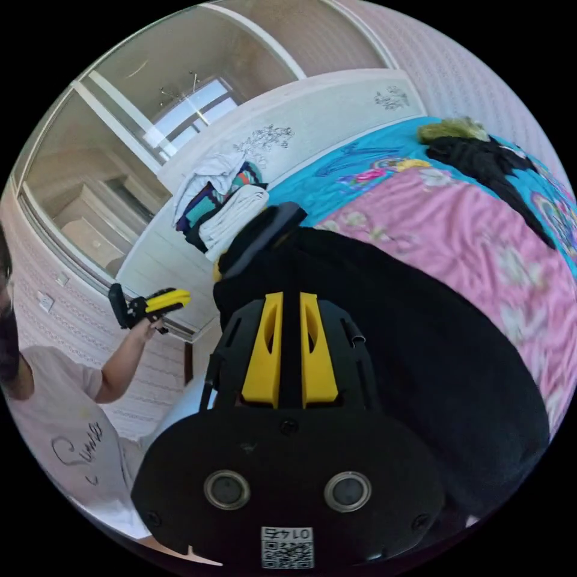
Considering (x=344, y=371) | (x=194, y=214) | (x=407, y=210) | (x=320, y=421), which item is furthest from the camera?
(x=194, y=214)

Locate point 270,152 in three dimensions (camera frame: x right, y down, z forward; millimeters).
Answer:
(-104, -825, 766)

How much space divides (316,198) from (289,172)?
429 mm

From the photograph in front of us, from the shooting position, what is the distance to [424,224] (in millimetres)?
310

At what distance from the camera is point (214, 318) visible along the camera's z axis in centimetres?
169.7

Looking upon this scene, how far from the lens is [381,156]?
598 mm

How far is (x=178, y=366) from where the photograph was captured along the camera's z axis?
1.393m

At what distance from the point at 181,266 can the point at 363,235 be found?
1.341 metres

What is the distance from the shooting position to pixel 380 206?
0.423m

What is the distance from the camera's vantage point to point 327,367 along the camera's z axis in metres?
0.069

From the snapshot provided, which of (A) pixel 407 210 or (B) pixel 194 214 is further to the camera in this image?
(B) pixel 194 214

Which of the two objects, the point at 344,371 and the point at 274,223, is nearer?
the point at 344,371

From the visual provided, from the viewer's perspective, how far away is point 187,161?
67.4 centimetres

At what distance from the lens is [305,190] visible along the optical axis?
2.394 ft

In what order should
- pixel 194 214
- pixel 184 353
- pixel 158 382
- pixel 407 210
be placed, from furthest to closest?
pixel 184 353, pixel 158 382, pixel 194 214, pixel 407 210

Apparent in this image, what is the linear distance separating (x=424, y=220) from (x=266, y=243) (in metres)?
0.477

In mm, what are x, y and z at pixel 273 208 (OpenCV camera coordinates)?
(-52, -314, 566)

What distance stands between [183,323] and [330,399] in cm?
191.1

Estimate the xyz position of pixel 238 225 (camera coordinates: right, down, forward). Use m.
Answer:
(-0.182, -0.254, 0.570)

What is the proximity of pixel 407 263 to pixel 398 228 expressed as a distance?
117mm

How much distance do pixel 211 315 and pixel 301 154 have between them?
1623mm

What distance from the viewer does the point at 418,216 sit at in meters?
0.328

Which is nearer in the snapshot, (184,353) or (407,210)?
(407,210)
